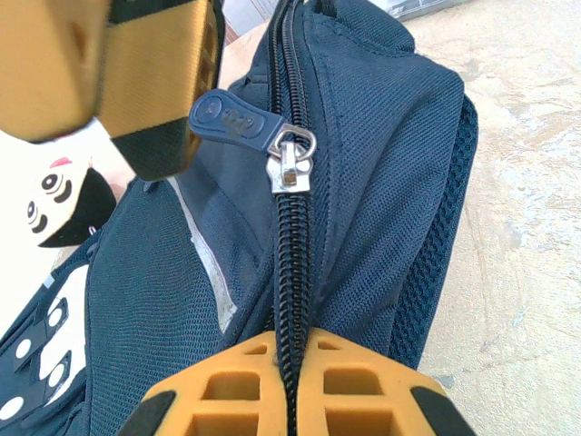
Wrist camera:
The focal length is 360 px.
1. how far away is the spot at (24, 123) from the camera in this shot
About 6.0 centimeters.
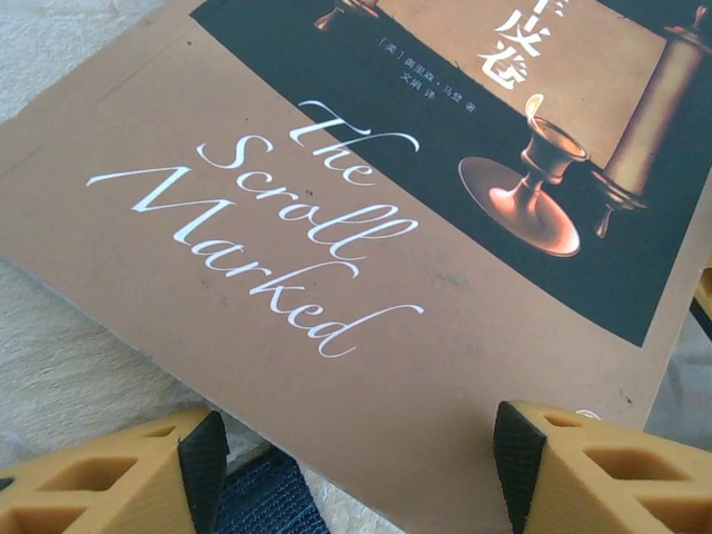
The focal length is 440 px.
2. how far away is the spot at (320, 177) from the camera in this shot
About 10.6 centimeters.
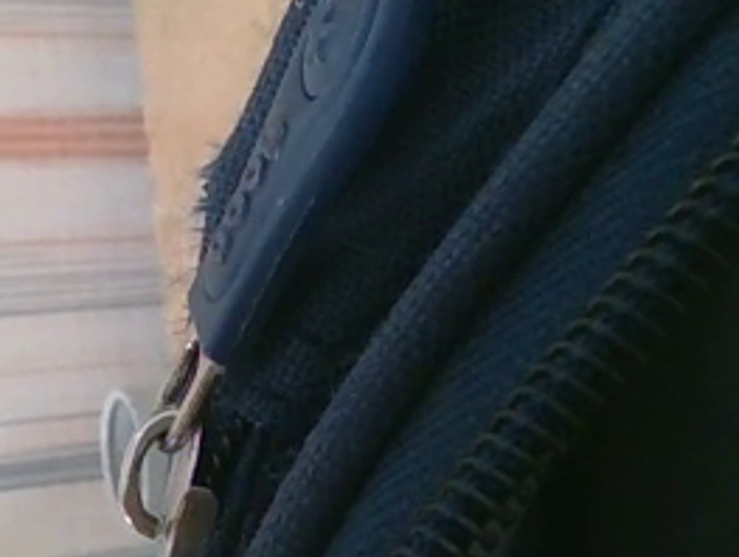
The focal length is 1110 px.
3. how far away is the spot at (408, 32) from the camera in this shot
About 7.3 centimeters.
